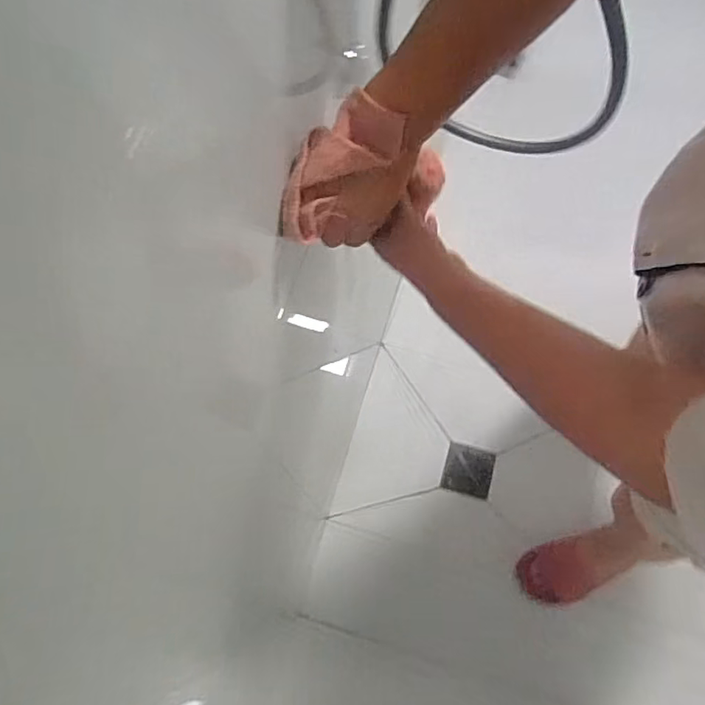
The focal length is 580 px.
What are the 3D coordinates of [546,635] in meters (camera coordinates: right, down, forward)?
(0.376, 0.545, 1.149)

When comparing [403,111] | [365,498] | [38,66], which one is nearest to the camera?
[403,111]

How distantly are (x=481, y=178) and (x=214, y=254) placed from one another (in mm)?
704

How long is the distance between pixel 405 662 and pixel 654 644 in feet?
1.589

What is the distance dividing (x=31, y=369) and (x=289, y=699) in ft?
2.436

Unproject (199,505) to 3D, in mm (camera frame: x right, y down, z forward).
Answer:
(-297, 297, 1186)

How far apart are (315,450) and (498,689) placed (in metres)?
0.555

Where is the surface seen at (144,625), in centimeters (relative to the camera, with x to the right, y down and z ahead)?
(-35.0, 45.9, 104.5)

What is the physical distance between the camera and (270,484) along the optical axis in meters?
1.231

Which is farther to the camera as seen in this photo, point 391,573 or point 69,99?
point 391,573

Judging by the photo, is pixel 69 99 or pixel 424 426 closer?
pixel 69 99

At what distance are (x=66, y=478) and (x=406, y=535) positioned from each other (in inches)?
25.62

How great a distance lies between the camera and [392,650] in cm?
112.9

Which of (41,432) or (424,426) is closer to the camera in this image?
(41,432)

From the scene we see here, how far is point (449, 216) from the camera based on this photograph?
2.316 ft

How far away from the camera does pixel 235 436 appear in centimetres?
125.1

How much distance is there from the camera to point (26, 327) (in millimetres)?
1102

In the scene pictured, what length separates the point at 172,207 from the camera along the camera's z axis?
1141 mm

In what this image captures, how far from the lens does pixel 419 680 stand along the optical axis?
3.588 feet

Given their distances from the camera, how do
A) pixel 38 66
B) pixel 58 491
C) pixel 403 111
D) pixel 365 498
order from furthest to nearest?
1. pixel 365 498
2. pixel 58 491
3. pixel 38 66
4. pixel 403 111

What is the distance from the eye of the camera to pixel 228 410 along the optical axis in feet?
4.143

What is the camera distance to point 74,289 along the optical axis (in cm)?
113.2

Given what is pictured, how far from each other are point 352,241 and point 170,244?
30.53 inches
